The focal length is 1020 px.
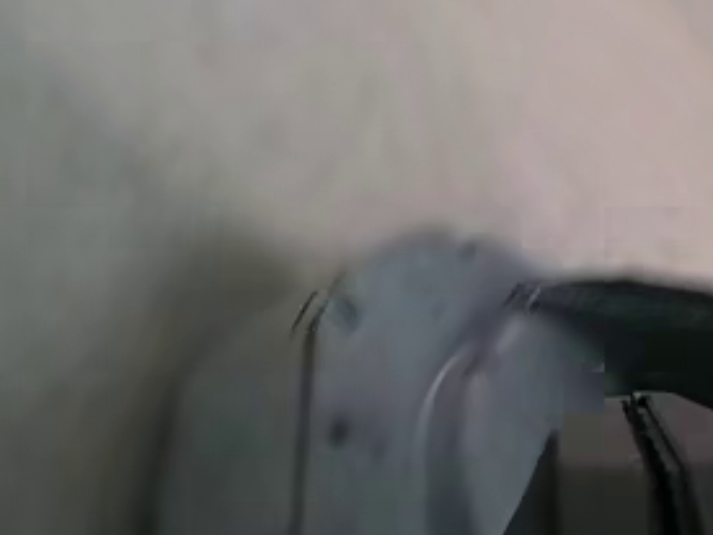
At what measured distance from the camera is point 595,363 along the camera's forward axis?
15.8cm

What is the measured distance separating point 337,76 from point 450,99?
0.046 meters

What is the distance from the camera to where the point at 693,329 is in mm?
162

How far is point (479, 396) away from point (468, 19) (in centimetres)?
17.9

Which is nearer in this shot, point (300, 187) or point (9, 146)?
point (9, 146)

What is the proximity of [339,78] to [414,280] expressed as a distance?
0.093 m

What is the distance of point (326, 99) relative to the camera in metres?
0.220

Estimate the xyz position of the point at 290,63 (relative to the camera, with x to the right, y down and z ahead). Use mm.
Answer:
(-13, -41, 215)

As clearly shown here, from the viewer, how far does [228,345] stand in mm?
151

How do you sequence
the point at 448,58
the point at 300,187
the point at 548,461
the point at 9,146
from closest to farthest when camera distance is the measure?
the point at 548,461 → the point at 9,146 → the point at 300,187 → the point at 448,58

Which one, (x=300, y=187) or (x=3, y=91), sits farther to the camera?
(x=300, y=187)

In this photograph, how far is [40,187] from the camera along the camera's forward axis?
0.151 metres

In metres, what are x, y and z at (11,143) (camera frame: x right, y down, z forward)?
(-0.047, -0.017, 0.150)

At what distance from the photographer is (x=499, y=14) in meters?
0.309

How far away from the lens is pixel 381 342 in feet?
0.441

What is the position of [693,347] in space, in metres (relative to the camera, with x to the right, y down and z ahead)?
(0.056, 0.013, 0.162)

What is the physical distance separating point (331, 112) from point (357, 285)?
8.8 centimetres

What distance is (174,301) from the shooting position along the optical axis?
0.519 feet

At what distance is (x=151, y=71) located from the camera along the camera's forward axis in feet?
0.595

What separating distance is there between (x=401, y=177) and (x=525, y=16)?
0.120m

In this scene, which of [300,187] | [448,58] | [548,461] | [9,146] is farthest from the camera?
[448,58]

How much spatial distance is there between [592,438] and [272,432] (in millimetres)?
54

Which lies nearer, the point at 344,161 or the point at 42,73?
the point at 42,73
